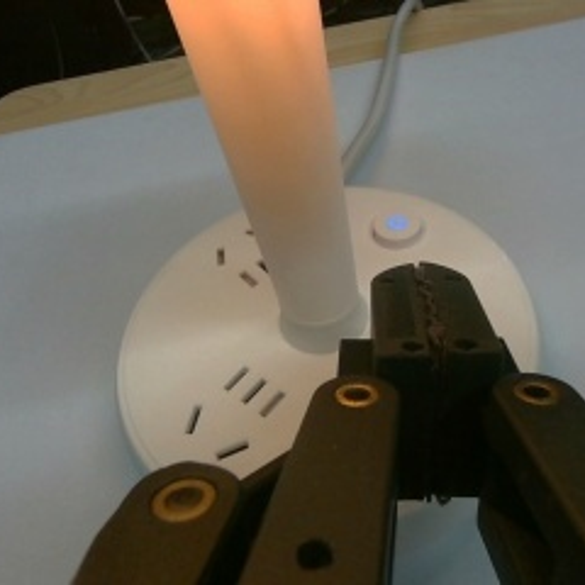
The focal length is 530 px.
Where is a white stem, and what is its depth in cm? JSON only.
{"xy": [276, 157], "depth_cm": 9.5}
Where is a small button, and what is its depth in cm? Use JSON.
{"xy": [398, 225], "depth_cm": 16.5}
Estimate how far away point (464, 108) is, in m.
0.260
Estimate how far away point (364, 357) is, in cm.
9.0
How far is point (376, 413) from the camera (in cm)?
6.8
